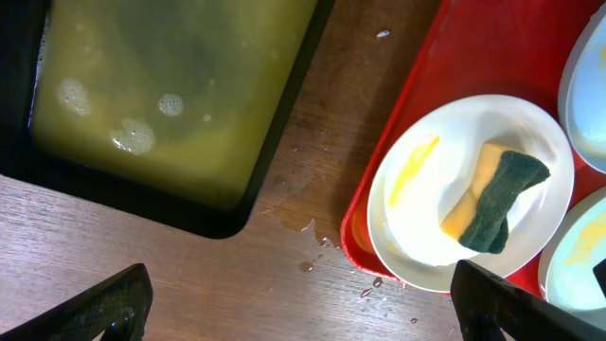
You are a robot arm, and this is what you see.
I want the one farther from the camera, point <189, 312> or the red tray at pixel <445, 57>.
point <189, 312>
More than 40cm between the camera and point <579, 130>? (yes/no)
no
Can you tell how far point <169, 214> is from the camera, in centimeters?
24.3
